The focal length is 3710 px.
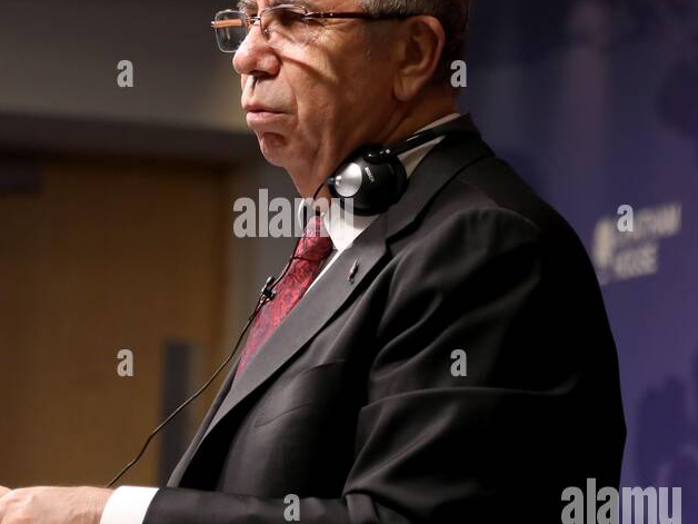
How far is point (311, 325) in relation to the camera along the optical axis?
3.50 meters

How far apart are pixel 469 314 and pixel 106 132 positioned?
8288mm

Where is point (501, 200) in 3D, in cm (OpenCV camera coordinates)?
(14, -6, 347)

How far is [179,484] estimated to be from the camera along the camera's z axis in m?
3.56

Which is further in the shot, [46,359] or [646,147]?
[46,359]

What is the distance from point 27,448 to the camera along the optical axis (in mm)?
11508

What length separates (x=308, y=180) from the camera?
12.8 feet

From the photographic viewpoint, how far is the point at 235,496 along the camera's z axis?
3.15m

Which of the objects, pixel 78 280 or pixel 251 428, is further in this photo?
pixel 78 280

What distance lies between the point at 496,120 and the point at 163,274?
6.90 feet

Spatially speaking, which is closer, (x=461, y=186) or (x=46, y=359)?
(x=461, y=186)

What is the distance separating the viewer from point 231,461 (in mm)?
3492

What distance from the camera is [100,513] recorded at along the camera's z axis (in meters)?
3.12

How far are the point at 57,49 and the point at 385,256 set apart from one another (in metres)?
7.71

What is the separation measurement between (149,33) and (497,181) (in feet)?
25.8

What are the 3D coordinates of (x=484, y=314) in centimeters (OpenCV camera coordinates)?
(12, 5, 325)

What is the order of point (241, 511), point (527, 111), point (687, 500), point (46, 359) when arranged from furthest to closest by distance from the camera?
point (46, 359) → point (527, 111) → point (687, 500) → point (241, 511)

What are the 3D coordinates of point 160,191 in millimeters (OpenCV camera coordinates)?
(-611, -227, 12016)

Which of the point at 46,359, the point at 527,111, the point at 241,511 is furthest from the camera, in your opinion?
the point at 46,359

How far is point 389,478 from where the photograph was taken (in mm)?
3059

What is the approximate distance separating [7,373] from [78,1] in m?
1.21

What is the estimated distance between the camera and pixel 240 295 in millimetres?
11816

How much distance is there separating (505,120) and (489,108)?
20 cm
